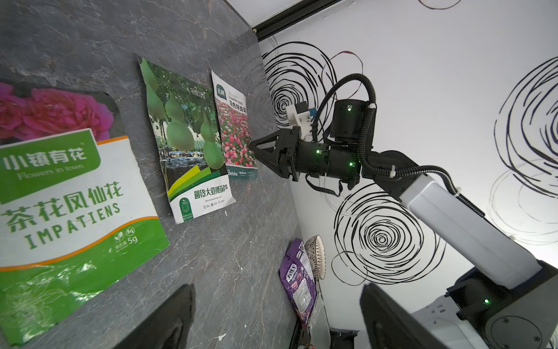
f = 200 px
How far away does the point at (179, 21) sit from the point where this was shot, in millimeters? Number only. 281
Would you say the green-white packets at (75, 197) or the point at (125, 181) is farther from the camera? point at (125, 181)
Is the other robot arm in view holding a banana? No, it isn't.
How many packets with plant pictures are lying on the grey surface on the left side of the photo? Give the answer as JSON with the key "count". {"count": 3}
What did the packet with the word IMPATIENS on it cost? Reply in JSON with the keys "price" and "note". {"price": null, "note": "The photo doesn't show what the packet cost."}
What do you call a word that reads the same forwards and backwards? A palindrome
What is the range offset of the point at (281, 35) behind the point at (64, 77), in millimeters? Number only. 451
What distance is the point at (333, 42) from the camera at, in millimeters? Number only. 561
